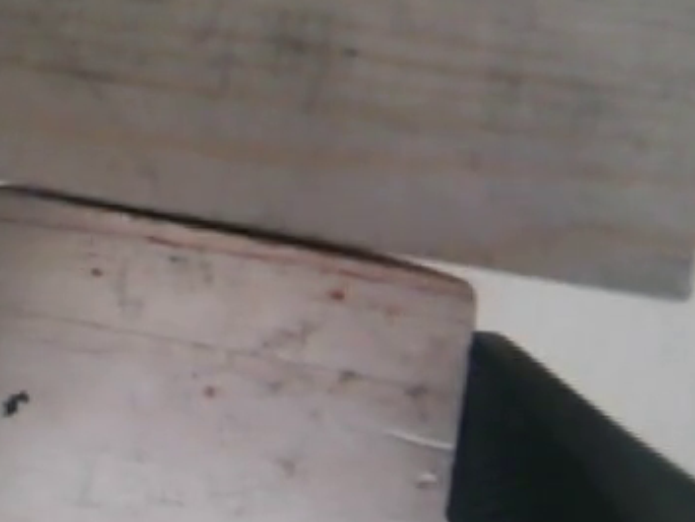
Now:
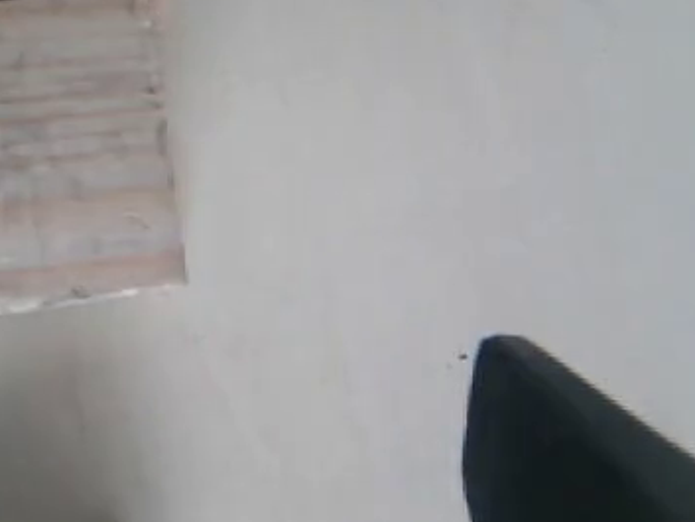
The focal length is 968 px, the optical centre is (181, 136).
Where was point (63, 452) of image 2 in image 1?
out of view
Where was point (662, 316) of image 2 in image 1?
out of view
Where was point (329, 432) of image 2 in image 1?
out of view
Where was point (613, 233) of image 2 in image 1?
out of view
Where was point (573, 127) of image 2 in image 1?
out of view
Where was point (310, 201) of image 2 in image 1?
out of view
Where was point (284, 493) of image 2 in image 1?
out of view
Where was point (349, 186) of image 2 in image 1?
out of view
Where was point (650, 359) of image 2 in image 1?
out of view
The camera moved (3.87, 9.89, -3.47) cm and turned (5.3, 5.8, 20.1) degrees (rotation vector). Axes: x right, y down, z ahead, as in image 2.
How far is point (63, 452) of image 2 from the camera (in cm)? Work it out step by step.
Match in image 1: out of view, so can't triangulate
Estimated depth ≈ 19.0 cm
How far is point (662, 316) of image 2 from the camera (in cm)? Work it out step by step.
Match in image 1: out of view, so can't triangulate
Estimated depth ≈ 19.2 cm
